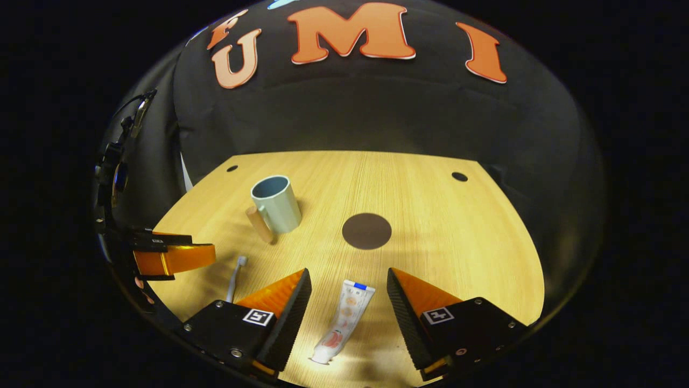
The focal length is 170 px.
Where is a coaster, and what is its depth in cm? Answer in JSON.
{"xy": [366, 230], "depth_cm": 31.3}
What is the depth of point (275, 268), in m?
0.257
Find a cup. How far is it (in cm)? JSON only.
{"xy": [276, 203], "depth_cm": 26.6}
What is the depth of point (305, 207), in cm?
38.3
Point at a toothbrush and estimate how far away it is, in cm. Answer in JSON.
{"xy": [236, 277], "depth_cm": 23.4}
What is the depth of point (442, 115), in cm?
43.3
